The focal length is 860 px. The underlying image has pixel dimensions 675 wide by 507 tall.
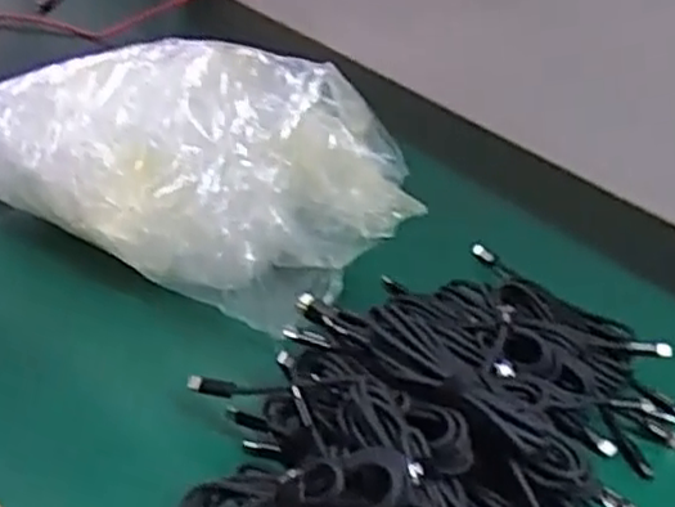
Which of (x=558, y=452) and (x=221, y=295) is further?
(x=221, y=295)

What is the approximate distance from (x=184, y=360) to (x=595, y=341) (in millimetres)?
274

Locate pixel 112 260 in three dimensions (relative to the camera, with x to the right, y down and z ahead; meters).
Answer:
(-0.157, 0.005, 0.596)

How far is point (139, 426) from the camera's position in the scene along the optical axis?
638 mm

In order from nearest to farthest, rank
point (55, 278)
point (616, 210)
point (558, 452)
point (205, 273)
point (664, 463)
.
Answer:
point (558, 452) < point (664, 463) < point (205, 273) < point (55, 278) < point (616, 210)

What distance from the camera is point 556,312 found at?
606mm

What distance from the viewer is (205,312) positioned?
577mm

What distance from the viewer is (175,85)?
0.557 meters

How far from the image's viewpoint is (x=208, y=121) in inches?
20.27

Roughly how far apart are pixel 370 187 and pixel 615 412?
200 mm

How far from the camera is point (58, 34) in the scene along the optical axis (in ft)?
3.649

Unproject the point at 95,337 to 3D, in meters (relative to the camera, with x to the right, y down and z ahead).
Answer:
(-0.179, 0.062, 0.632)

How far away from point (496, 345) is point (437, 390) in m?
0.102

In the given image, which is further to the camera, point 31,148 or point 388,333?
point 31,148

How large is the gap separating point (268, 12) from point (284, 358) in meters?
0.882

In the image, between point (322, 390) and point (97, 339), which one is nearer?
point (322, 390)

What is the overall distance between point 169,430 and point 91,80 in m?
0.255

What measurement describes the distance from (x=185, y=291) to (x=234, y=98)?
0.463 ft

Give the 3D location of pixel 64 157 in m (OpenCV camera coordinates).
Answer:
(-0.180, -0.063, 0.562)

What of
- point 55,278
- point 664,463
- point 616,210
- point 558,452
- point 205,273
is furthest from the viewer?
point 616,210

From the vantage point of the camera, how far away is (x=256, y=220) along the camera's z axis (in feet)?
1.872

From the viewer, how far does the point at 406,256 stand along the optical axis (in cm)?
73.0

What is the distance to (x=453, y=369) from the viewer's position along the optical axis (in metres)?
0.433
